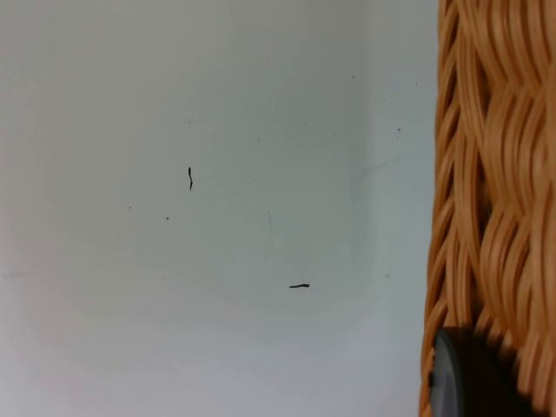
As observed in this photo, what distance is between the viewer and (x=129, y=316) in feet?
1.027

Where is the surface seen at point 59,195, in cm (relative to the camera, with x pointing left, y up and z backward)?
(12.1, 1.2, -29.2)

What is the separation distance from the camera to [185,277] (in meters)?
0.323

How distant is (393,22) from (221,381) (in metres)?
0.261

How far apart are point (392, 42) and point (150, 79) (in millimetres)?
164

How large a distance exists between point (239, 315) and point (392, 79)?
18.9cm

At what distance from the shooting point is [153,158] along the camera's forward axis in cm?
30.9

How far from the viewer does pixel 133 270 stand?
31.1 cm

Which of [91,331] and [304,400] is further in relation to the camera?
[304,400]

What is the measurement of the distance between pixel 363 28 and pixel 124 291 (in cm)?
22.5

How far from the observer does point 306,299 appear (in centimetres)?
35.6

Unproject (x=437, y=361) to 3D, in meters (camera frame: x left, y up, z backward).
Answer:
(-0.031, -0.028, -0.105)

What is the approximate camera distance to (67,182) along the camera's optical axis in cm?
29.3

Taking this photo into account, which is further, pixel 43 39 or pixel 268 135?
pixel 268 135

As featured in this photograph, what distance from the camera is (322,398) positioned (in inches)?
14.49

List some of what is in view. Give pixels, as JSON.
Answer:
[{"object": "basket", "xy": [495, 174]}]

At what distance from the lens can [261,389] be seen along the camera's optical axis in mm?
350

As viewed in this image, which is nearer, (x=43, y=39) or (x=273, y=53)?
(x=43, y=39)
